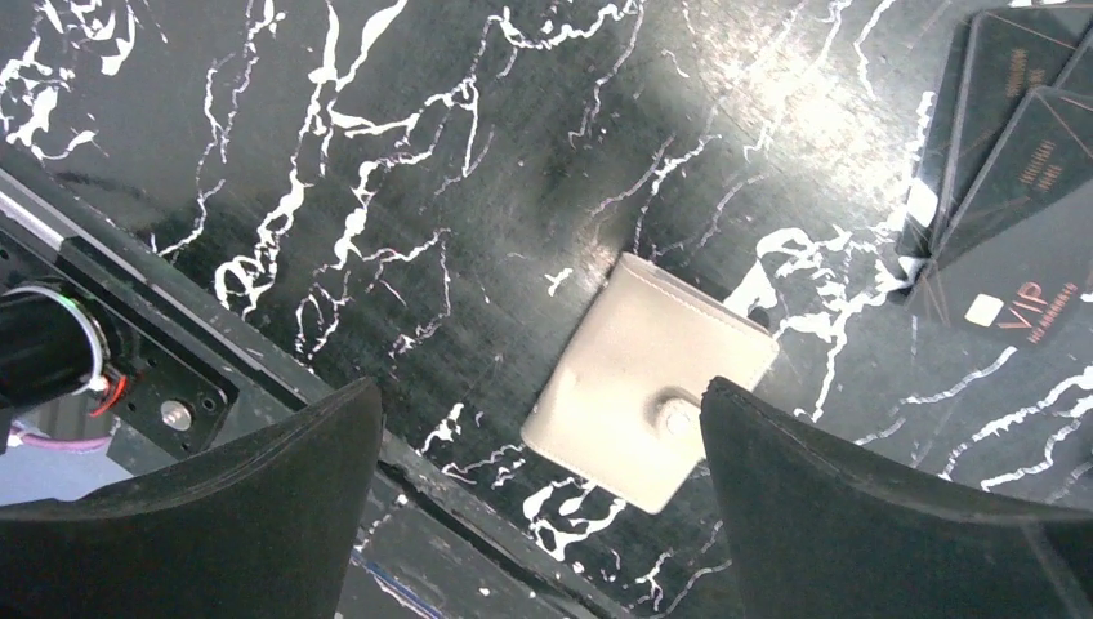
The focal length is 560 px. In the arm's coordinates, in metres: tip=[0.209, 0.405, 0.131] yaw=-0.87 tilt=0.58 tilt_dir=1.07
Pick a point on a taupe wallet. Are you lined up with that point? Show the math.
Taupe wallet: at (657, 341)
Where the gripper would land: (597, 277)
Gap right in the picture ≈ 0.029 m
Gap up in the picture ≈ -0.023 m
Picture right, in the arm's axes = (cos(yaw), sin(yaw)) = (cos(-0.87), sin(-0.87)) = (0.645, -0.764)
Picture up, in the arm's axes = (-sin(yaw), cos(yaw)) = (0.764, 0.645)
Move = gap right × picture right + gap up × picture up = 0.029 × (0.645, -0.764) + (-0.023) × (0.764, 0.645) = (0.001, -0.037) m
New position = tip + move = (0.209, 0.405) + (0.001, -0.037) = (0.210, 0.368) m
Distance to move = √(0.001² + (-0.037)²) = 0.037 m
Lined up (within 0.02 m)? 0.037 ≥ 0.02, so no
